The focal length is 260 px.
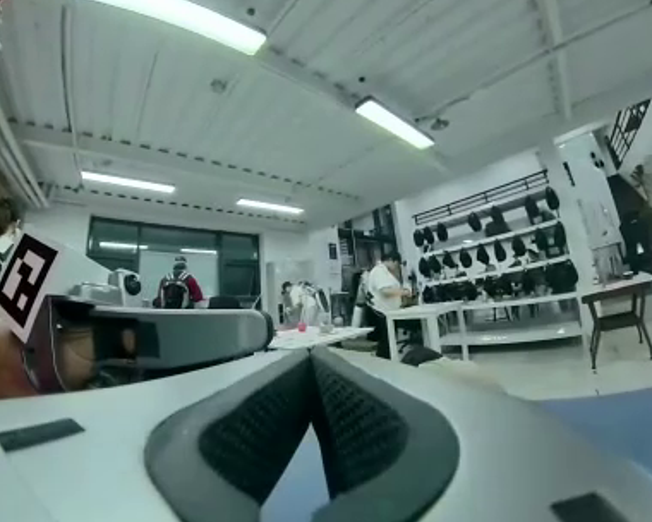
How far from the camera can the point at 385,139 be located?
3131 mm

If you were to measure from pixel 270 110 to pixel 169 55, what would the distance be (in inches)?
45.54

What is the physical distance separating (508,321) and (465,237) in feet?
4.789

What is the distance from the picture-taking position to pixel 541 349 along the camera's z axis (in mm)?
2527

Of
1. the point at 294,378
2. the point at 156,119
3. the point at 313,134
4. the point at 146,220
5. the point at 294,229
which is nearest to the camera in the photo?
the point at 294,378

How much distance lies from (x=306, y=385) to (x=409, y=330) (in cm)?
380.0

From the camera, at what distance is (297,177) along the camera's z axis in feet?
13.182

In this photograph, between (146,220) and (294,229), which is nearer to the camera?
(146,220)

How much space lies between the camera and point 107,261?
3.645 meters

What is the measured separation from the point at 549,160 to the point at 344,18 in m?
3.235

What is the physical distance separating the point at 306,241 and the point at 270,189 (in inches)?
64.09

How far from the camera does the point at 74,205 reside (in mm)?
3227

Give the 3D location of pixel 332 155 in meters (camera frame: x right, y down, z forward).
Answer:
(0.094, -1.481, 3.443)

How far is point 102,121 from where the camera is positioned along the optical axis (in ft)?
6.677

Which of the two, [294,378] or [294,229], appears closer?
[294,378]

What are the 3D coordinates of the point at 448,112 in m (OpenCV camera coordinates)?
(1.517, -1.749, 2.660)

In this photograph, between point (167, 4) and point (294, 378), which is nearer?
point (294, 378)

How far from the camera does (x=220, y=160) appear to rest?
326.3 centimetres

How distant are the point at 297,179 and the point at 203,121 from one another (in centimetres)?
190.4

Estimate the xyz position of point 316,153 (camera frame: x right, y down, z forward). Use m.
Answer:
(-0.124, -1.484, 3.382)

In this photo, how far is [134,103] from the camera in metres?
1.944

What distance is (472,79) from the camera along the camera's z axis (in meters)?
2.148

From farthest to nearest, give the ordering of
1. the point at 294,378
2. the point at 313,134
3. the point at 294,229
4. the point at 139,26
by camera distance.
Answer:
the point at 294,229
the point at 313,134
the point at 139,26
the point at 294,378
